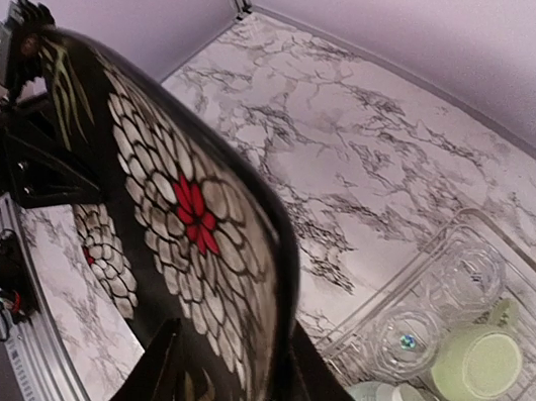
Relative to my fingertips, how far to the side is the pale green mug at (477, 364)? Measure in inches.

Approximately 8.0in right.

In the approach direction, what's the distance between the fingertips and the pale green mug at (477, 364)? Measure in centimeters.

3.4cm.

